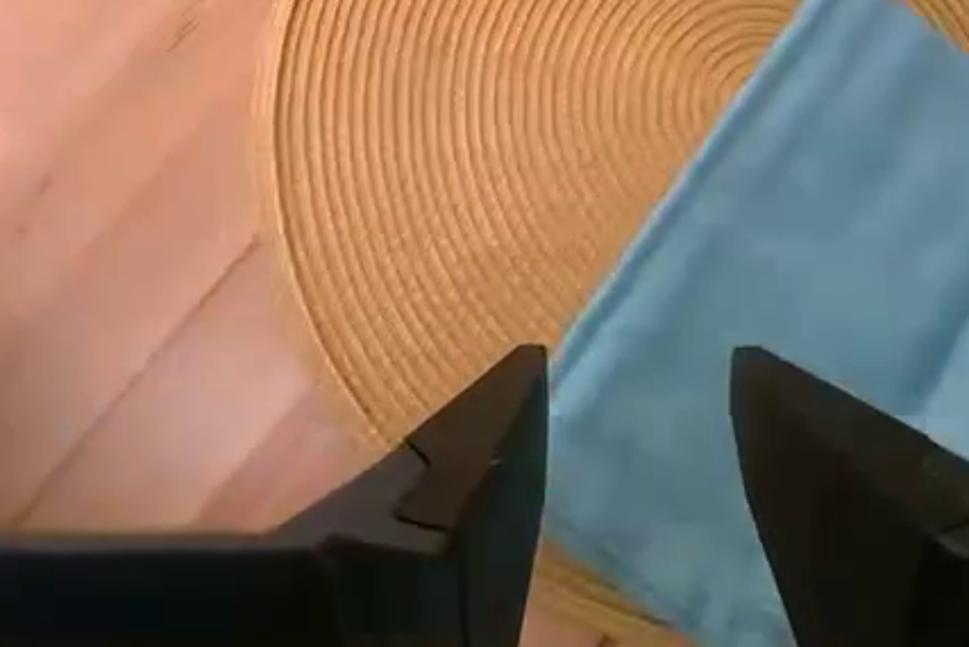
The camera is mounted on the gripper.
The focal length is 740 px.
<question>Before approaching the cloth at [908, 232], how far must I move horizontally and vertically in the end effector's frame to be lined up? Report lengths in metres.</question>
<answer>Right: 0.111 m; down: 0.028 m.</answer>
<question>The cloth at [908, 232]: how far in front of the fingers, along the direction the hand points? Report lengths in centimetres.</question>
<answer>15.3 cm.</answer>
